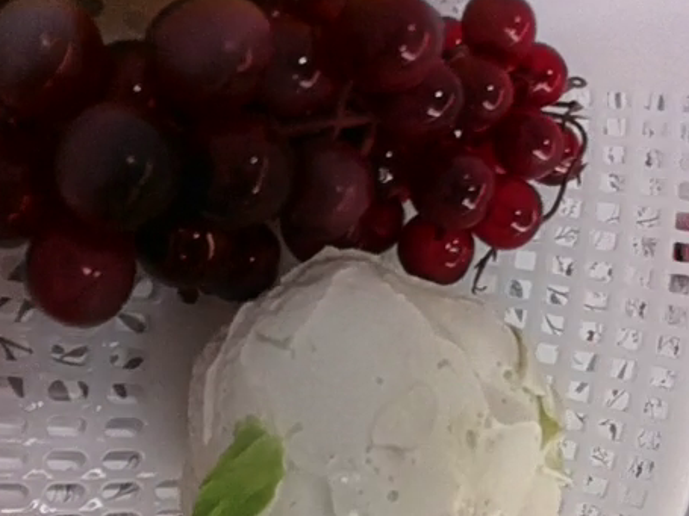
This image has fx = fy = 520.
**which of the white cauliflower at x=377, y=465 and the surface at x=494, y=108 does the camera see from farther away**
the surface at x=494, y=108

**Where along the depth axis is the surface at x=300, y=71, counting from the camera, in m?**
0.090 meters

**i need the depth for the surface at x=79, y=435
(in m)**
0.118 meters

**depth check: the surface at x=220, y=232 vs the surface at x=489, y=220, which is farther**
the surface at x=489, y=220

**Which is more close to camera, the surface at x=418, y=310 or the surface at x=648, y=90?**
the surface at x=418, y=310

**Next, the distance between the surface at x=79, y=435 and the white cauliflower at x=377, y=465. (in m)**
0.082 meters

